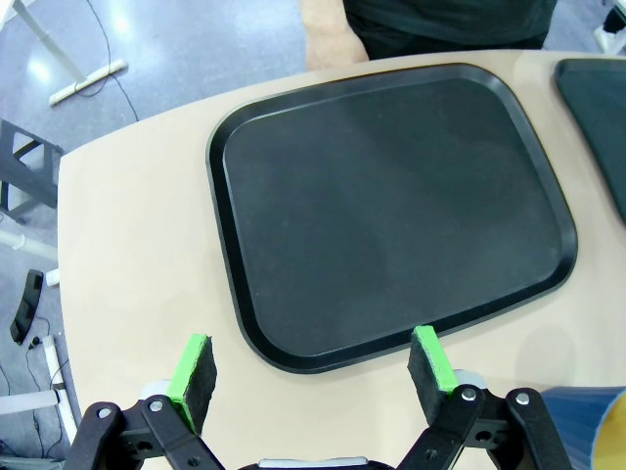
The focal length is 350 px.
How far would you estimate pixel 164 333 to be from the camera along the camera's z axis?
30.1 cm

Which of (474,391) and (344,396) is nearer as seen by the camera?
(474,391)

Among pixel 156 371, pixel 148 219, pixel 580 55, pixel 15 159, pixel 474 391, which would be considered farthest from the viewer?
pixel 15 159

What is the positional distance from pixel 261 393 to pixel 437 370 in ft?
0.721

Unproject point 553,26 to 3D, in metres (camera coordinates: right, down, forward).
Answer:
(1.396, -1.240, 1.431)

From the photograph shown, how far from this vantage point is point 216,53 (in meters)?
1.430

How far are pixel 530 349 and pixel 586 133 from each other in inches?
10.79

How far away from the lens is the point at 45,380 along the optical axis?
108.7cm

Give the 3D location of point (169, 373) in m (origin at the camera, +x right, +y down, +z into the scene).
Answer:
(-0.131, 0.122, 0.293)

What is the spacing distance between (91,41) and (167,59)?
2.188 feet

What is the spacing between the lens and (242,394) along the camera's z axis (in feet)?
0.943

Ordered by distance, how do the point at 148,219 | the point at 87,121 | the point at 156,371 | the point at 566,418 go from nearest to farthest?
the point at 566,418 → the point at 156,371 → the point at 148,219 → the point at 87,121

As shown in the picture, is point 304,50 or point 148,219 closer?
point 148,219

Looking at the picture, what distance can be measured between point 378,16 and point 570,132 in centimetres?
28.9

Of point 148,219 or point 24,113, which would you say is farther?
point 24,113

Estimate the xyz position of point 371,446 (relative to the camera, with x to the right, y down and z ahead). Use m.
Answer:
(0.052, 0.180, 0.273)

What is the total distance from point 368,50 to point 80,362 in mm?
536

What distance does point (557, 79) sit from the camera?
34.7 centimetres

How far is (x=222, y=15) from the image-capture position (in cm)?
150.0

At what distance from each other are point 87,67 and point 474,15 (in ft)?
6.329

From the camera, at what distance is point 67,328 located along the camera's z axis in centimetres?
30.3

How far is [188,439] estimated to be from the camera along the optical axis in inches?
3.20

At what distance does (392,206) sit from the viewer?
0.318m
